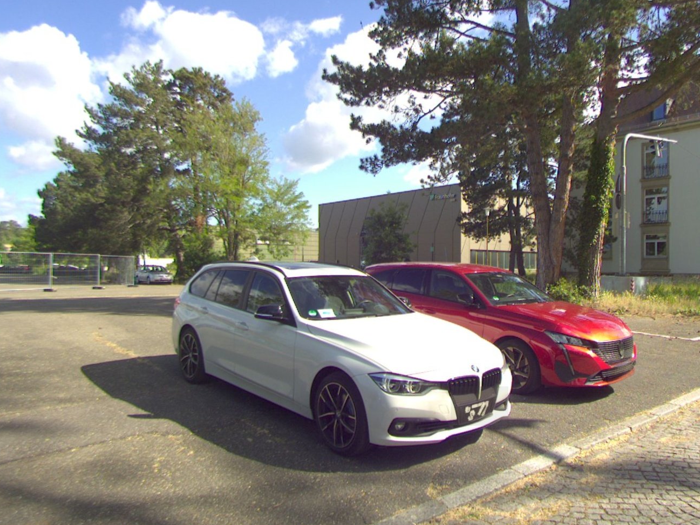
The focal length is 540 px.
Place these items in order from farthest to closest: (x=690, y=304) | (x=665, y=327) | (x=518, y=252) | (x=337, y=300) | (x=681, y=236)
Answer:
(x=518, y=252) → (x=681, y=236) → (x=690, y=304) → (x=665, y=327) → (x=337, y=300)

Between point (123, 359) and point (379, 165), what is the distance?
12.6 meters

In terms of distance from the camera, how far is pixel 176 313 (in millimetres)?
6995

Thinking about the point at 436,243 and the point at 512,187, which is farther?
the point at 436,243

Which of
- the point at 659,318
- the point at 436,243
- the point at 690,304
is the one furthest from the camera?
the point at 436,243

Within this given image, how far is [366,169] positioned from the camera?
19033mm

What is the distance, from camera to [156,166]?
44120 millimetres

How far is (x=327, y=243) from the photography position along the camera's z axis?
251ft

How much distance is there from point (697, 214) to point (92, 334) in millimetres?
41886

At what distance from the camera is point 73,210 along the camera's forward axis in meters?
42.2

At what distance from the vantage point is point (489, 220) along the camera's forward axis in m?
44.6

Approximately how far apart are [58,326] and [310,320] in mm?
7961

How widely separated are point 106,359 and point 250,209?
39.9 m

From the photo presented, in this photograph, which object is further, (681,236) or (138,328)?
(681,236)

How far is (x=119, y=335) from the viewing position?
964cm

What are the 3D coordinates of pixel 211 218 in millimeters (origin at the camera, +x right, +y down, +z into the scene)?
(-12254, -3728, 48362)

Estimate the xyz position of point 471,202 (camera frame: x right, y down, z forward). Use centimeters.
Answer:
(1137, -544, 4943)

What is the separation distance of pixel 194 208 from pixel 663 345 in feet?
126

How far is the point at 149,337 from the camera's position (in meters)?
9.48

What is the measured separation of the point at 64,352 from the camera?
320 inches

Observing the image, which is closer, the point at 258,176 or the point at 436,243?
the point at 258,176

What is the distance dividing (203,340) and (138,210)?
48.8 meters

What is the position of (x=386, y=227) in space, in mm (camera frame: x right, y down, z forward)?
(3233, -2875, 46493)
